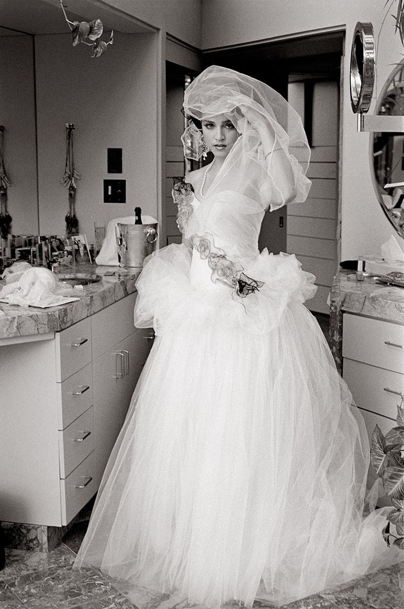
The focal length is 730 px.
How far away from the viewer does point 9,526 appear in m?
2.79

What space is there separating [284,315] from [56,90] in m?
2.15

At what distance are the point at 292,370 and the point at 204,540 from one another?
0.64 meters

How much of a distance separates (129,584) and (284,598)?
54 cm

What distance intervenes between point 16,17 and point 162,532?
247 cm

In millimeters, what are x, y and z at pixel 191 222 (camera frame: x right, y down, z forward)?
(-40, -311, 2766)

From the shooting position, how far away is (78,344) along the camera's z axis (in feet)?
9.14

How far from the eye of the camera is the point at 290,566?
2.49m

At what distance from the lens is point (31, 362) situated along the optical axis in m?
2.66

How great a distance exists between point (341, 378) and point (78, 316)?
1.03 meters

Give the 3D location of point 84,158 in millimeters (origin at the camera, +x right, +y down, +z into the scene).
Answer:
(-652, -812, 4066)

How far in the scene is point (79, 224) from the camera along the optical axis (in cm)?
413

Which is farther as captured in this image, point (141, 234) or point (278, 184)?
point (141, 234)

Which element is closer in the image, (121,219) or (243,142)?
(243,142)

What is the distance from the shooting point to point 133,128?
3.95m

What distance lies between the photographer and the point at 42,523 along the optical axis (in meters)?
2.75

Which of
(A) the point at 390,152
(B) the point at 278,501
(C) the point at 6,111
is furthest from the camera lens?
(C) the point at 6,111

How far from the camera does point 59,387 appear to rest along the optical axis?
2.66 m

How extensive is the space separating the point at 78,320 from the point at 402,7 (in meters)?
1.85

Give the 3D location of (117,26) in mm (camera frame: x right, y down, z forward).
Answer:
(-423, -1387, 3645)

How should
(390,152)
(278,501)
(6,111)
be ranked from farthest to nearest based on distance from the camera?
(6,111), (390,152), (278,501)

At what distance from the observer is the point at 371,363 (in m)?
3.01

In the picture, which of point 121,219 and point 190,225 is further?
point 121,219
